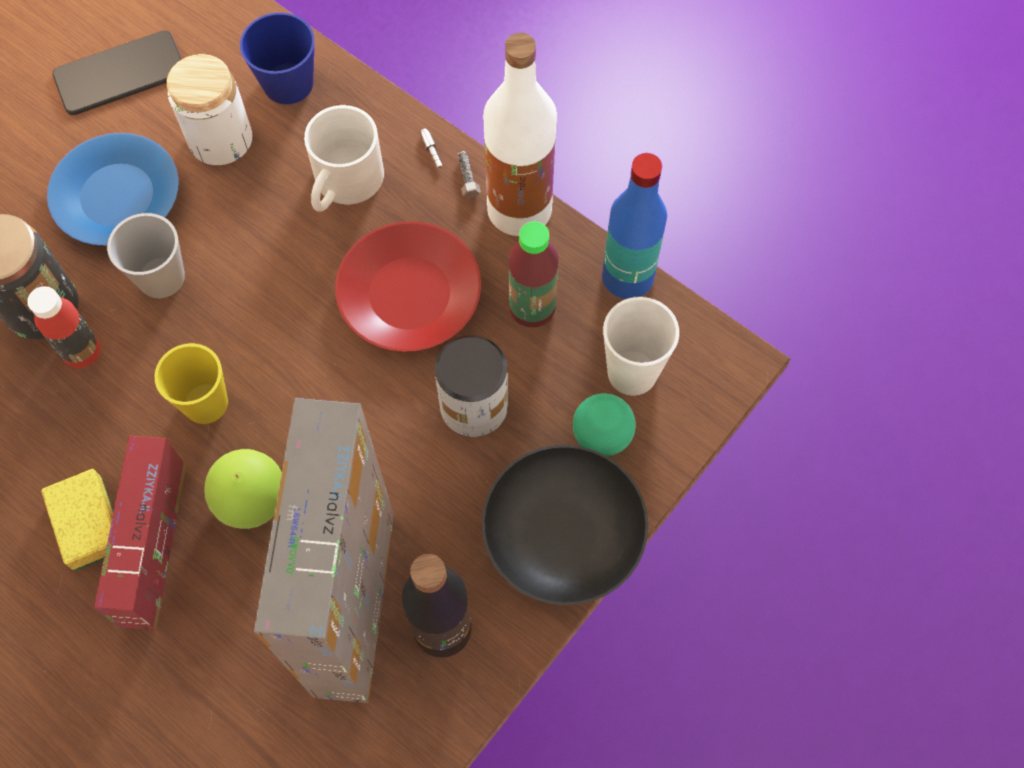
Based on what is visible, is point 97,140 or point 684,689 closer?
point 97,140

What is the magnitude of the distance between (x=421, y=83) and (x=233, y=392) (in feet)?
4.190

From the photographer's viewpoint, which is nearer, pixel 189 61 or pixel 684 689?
pixel 189 61

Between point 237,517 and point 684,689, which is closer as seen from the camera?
point 237,517

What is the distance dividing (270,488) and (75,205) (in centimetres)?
45.6

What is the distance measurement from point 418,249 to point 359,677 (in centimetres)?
51.0

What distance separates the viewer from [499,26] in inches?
101.43

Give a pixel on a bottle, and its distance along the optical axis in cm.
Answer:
[519, 142], 130.7 cm

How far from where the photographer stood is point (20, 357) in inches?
56.02

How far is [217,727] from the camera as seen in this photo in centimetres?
126.5

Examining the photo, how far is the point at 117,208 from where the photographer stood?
4.897 ft

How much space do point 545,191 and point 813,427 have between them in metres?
1.000

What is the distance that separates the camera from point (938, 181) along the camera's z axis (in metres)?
2.431

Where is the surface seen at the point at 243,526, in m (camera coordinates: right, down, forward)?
(-0.275, 0.146, 1.305)

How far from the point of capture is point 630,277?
140.0cm

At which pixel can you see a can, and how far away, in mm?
[472, 385], 1288 mm

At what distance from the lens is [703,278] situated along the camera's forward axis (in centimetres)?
235.1

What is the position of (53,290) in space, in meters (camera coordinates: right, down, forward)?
(-0.474, -0.097, 1.314)

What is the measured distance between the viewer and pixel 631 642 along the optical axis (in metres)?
2.089
